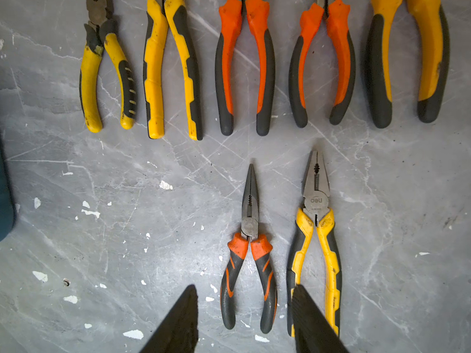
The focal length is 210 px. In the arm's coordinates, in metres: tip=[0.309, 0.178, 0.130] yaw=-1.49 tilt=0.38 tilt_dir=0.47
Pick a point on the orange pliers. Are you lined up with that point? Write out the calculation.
Orange pliers: at (336, 11)
Where the gripper would land: (258, 220)
Error right in the picture: about 0.060 m
Error up in the picture: about 0.167 m
Picture right, in the arm's axes = (cos(yaw), sin(yaw)) = (cos(-1.49), sin(-1.49)) = (0.081, -0.997)
Picture up, in the arm's axes = (-sin(yaw), cos(yaw)) = (0.997, 0.081)
Move = error right * picture right + error up * picture up = 0.060 * (0.081, -0.997) + 0.167 * (0.997, 0.081) = (0.171, -0.046) m
Target = tip + move = (0.309, 0.178) + (0.171, -0.046) = (0.480, 0.132) m
Distance to move = sqrt(0.171^2 + (-0.046)^2) = 0.177 m
Lined up (within 0.02 m)? 0.177 >= 0.02, so no
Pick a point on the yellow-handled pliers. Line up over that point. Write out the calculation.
Yellow-handled pliers: at (101, 26)
Where the gripper would land: (258, 220)
Error right in the picture: about -0.154 m
Error up in the picture: about 0.172 m
Picture right, in the arm's axes = (cos(yaw), sin(yaw)) = (cos(-1.49), sin(-1.49)) = (0.081, -0.997)
Picture up, in the arm's axes = (-sin(yaw), cos(yaw)) = (0.997, 0.081)
Move = error right * picture right + error up * picture up = -0.154 * (0.081, -0.997) + 0.172 * (0.997, 0.081) = (0.159, 0.167) m
Target = tip + move = (0.309, 0.178) + (0.159, 0.167) = (0.468, 0.345) m
Distance to move = sqrt(0.159^2 + 0.167^2) = 0.231 m
Lined up before moving (within 0.02 m)? 0.231 >= 0.02, so no
